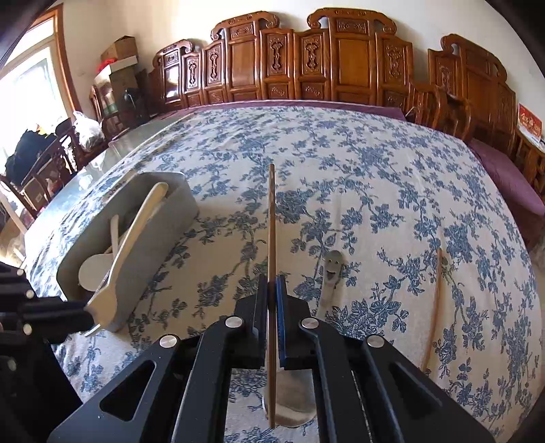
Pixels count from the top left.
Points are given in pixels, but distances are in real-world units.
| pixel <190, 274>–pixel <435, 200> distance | 34.1cm. |
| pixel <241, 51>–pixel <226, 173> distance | 130.3cm. |
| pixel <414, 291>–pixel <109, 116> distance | 209.3cm. |
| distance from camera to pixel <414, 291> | 16.0cm. |
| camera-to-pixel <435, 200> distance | 23.7cm. |
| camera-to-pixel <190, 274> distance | 20.6cm. |
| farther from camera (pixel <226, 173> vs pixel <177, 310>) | Pixel <226, 173>. |
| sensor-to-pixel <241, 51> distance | 101.6cm. |
